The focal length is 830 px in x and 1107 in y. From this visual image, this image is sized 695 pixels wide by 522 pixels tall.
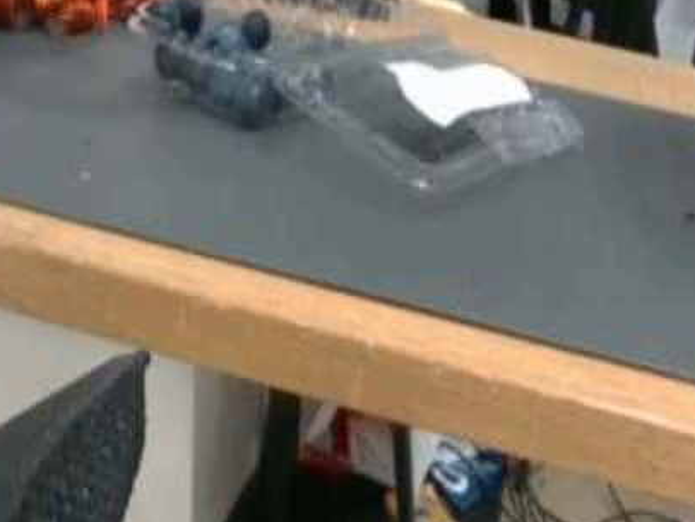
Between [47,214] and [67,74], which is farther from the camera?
[67,74]

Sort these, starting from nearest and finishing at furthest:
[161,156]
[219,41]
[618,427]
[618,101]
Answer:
1. [618,427]
2. [161,156]
3. [219,41]
4. [618,101]

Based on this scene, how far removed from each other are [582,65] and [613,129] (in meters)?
0.196

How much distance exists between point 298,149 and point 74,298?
15.3 centimetres

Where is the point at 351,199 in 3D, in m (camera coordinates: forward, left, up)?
(0.393, -0.003, 0.021)

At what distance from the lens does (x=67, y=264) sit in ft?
1.033

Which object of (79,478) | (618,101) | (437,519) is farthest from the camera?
(437,519)

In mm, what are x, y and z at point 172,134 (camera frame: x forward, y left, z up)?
(435, 87, 47)

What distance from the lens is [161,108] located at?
0.469 meters

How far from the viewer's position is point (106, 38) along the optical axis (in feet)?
1.895

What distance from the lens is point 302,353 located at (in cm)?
29.5

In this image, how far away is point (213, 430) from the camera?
49.05 inches

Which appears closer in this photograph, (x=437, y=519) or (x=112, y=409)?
(x=112, y=409)

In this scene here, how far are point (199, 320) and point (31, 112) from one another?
0.601ft

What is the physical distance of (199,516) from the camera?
4.081ft

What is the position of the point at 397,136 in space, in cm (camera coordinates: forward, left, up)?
(41.8, -2.6, 4.6)

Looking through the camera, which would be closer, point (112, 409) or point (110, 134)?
point (112, 409)

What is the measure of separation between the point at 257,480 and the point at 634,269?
1.142 metres

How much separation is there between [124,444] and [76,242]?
221 mm

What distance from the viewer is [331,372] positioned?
0.963 ft

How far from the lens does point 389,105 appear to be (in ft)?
1.406

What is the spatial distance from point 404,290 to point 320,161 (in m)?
0.124

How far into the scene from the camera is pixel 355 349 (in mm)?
288
